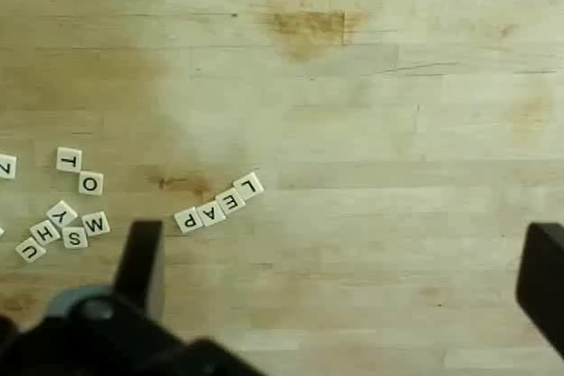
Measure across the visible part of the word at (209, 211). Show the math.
Real size ≈ 7.5 cm
Edge pixels: (180, 228), (260, 183)
Size in the image = sqrt((260 - 180)^2 + (228 - 183)^2) = 92 px
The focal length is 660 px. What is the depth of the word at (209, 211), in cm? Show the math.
Distance = focal length * real size / size in the image = 660 * 7.5 / 92 = 53.8 cm
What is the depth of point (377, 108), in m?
0.497
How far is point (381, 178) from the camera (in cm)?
52.3
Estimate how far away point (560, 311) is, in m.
0.141
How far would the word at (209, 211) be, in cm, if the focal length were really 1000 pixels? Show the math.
Distance = focal length * real size / size in the image = 1000 * 7.5 / 92 = 81.5 cm
